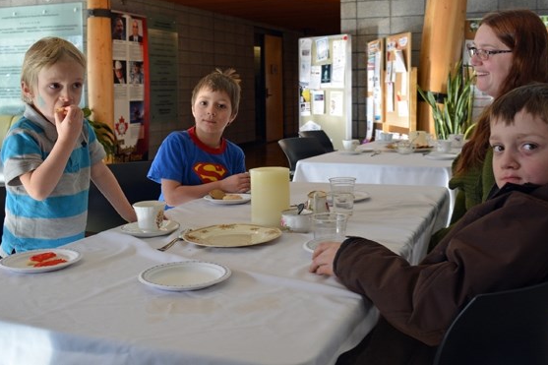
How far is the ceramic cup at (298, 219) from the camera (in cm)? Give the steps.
Endpoints: (281, 219), (312, 219)
Actual size ≈ 7.6 cm
Size in the image = 312 - 281 = 31 px
Focal length ≈ 620 px
Distance from the camera = focal length · actual size / size in the image = 620 · 7.6 / 31 = 152.0 cm
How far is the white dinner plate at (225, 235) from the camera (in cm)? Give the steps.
Endpoints: (181, 235), (280, 235)
Actual size ≈ 22.9 cm
Size in the image = 280 - 181 = 99 px
Distance from the camera = focal length · actual size / size in the image = 620 · 22.9 / 99 = 143.4 cm
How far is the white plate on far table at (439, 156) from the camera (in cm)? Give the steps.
Endpoints: (424, 155), (456, 157)
Actual size ≈ 18.8 cm
Size in the image = √((456 - 424)² + (157 - 155)²) = 32 px
Distance from the camera = focal length · actual size / size in the image = 620 · 18.8 / 32 = 364.2 cm
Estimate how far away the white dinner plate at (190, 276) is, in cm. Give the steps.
Endpoints: (138, 280), (231, 272)
Actual size ≈ 16.8 cm
Size in the image = √((231 - 138)² + (280 - 272)²) = 93 px
Distance from the camera = focal length · actual size / size in the image = 620 · 16.8 / 93 = 112.0 cm
